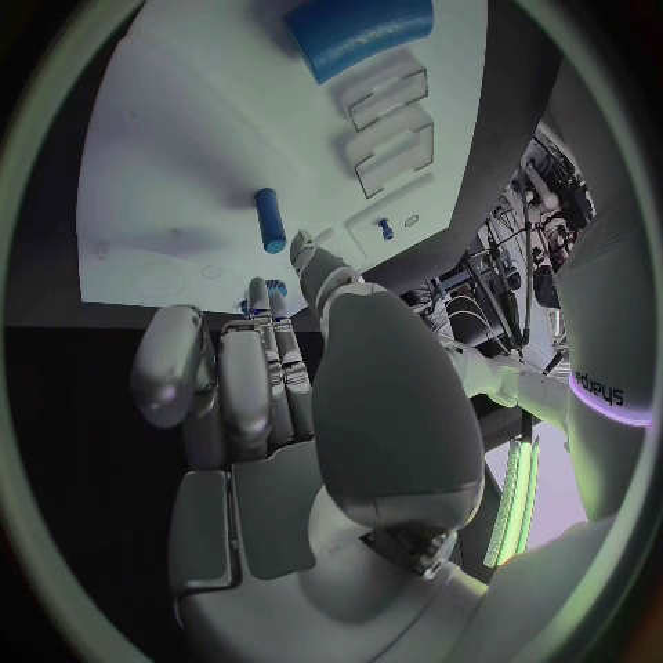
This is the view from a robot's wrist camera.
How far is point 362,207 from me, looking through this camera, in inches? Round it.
I'd estimate 7 in.
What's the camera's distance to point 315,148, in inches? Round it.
I'd estimate 4 in.
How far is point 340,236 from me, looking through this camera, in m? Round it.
Close to 0.22 m.
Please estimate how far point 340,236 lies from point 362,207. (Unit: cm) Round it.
Just about 4 cm.
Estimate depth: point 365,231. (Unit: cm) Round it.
22 cm.
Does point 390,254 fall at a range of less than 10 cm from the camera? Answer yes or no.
No
